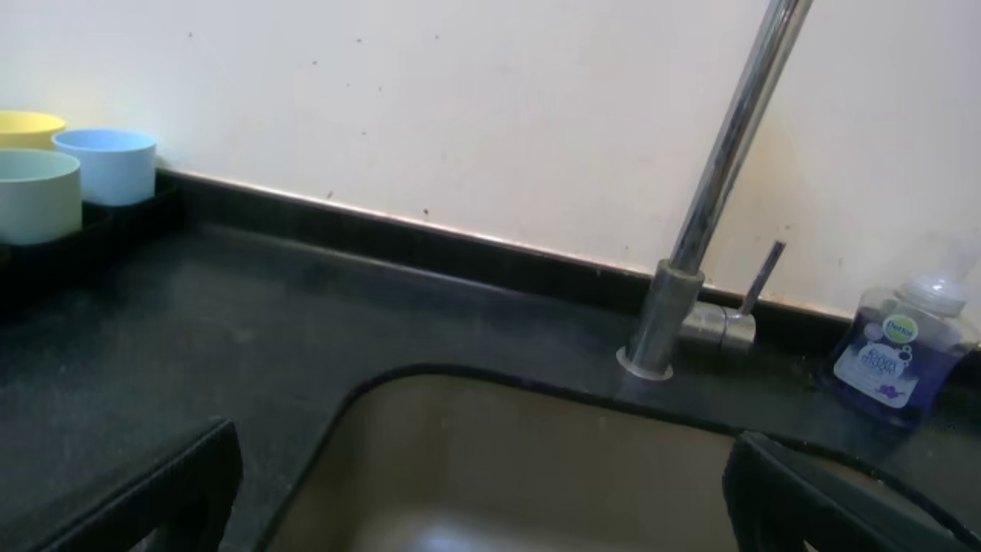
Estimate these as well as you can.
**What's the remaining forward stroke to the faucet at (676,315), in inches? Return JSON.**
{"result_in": 10.6}

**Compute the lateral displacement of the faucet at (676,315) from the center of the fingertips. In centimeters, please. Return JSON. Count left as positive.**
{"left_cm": -14.5}

